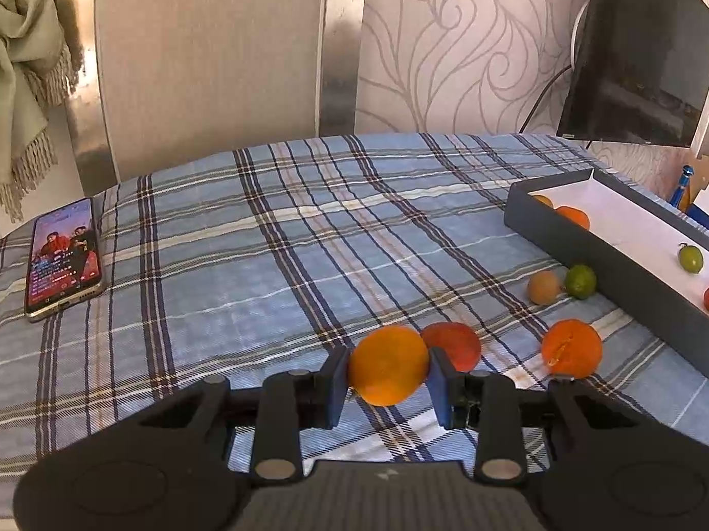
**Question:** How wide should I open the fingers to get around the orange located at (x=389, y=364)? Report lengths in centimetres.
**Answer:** The orange located at (x=389, y=364): about 3.2 cm.

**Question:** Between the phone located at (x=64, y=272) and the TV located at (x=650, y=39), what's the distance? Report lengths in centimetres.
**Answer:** Estimated: 114.0 cm.

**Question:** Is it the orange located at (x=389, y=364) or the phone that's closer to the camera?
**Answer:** The orange is nearer.

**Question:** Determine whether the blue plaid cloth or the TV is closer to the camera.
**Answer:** Should be the blue plaid cloth.

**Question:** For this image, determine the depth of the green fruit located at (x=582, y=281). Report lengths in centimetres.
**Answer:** Estimated at 27.1 cm.

